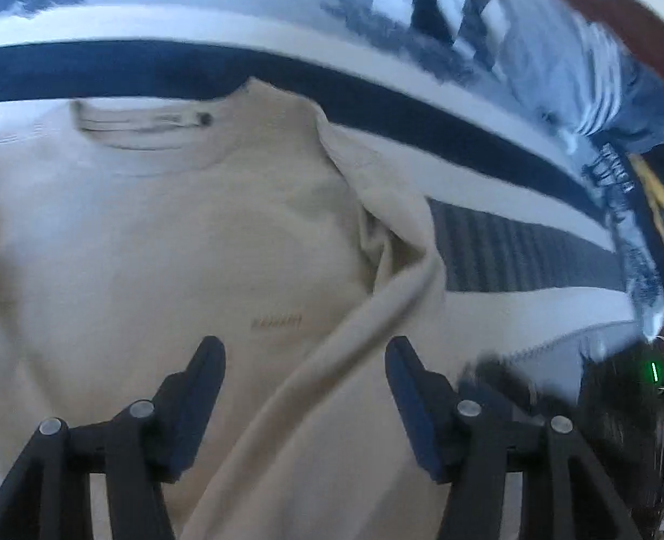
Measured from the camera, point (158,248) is 0.192 meters away.
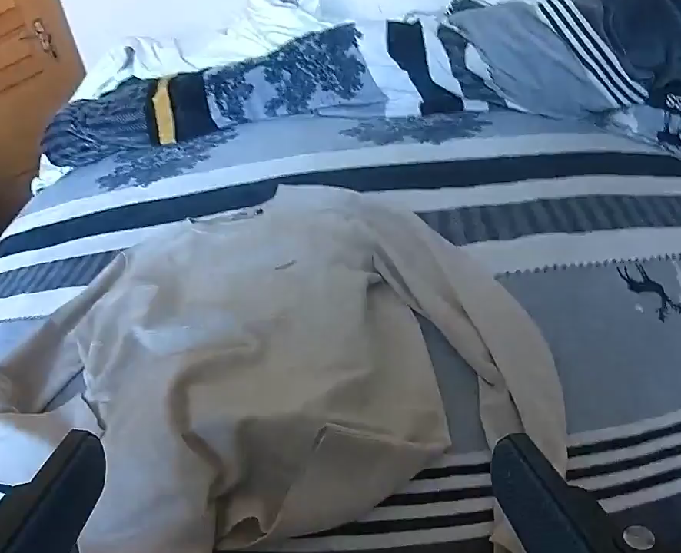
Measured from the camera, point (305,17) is 1.193 meters away.
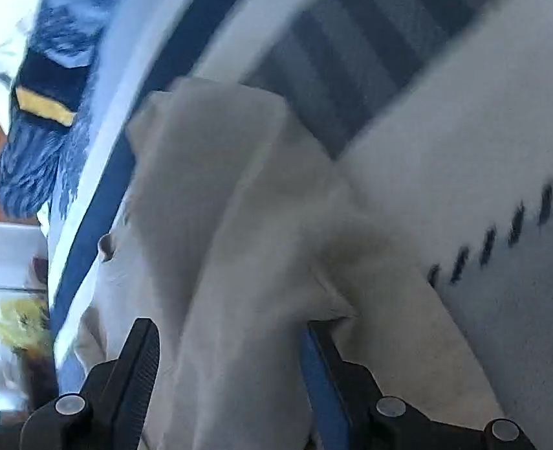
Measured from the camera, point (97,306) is 0.448 meters away.
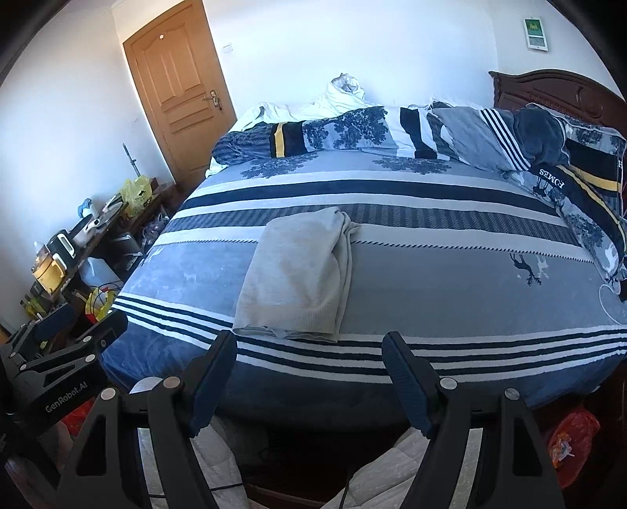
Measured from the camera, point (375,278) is 0.487 meters away.
